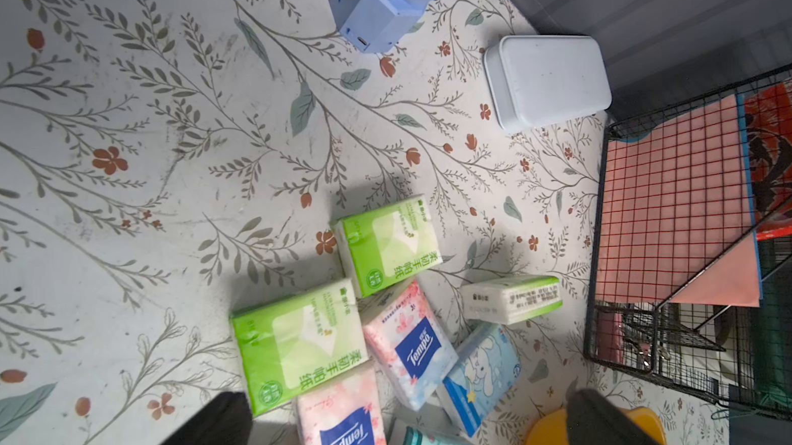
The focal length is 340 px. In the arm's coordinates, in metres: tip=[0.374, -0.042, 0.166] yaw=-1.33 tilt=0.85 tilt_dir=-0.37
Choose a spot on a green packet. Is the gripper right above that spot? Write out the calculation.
Green packet: pixel (300, 336)
Spot straight below the gripper: (288, 346)
Offset right in the picture ≈ 0.007 m
Offset up in the picture ≈ 0.004 m
Picture right, in the arm's axes = (cos(yaw), sin(yaw)) = (cos(-1.33), sin(-1.33)) = (0.238, -0.971)
Picture up, in the arm's axes = (-sin(yaw), cos(yaw)) = (0.971, 0.238)
Move = offset right × picture right + offset up × picture up = 0.007 × (0.238, -0.971) + 0.004 × (0.971, 0.238) = (0.006, -0.006) m
Goal = tip + move = (0.374, -0.042) + (0.006, -0.006) = (0.380, -0.048) m
Distance to move = √(0.006² + (-0.006)²) = 0.008 m
Lined up (within 0.02 m)? 0.008 < 0.02, so yes
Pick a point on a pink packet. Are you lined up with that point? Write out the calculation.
Pink packet: pixel (340, 420)
Spot straight below the gripper: (288, 346)
Offset right in the picture ≈ 0.035 m
Offset up in the picture ≈ -0.044 m
Picture right, in the arm's axes = (cos(yaw), sin(yaw)) = (cos(-1.33), sin(-1.33)) = (0.238, -0.971)
Picture up, in the arm's axes = (-sin(yaw), cos(yaw)) = (0.971, 0.238)
Move = offset right × picture right + offset up × picture up = 0.035 × (0.238, -0.971) + (-0.044) × (0.971, 0.238) = (-0.034, -0.044) m
Goal = tip + move = (0.374, -0.042) + (-0.034, -0.044) = (0.340, -0.086) m
Distance to move = √((-0.034)² + (-0.044)²) = 0.056 m
Lined up (within 0.02 m)? 0.056 ≥ 0.02, so no
